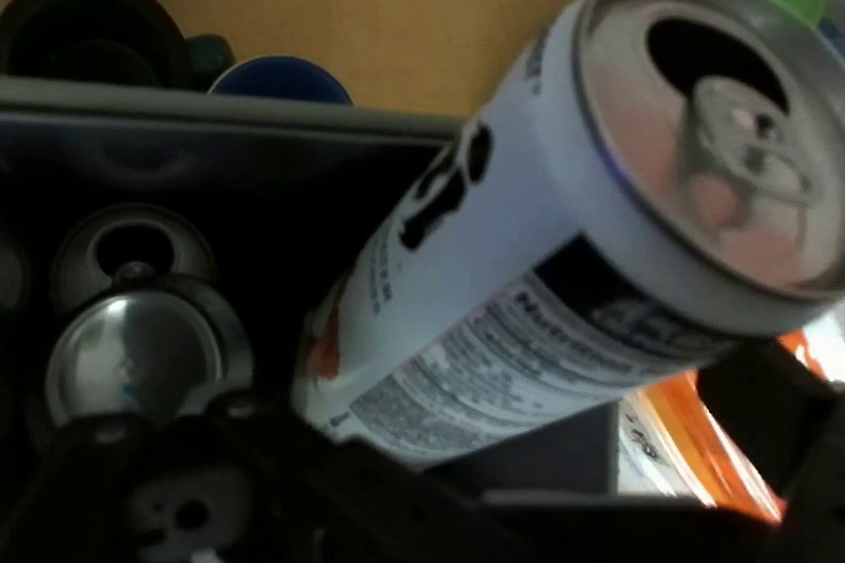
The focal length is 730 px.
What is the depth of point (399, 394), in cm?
14.3
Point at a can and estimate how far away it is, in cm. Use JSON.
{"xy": [652, 211], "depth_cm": 8.4}
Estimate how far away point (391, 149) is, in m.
0.151
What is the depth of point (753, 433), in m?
0.138
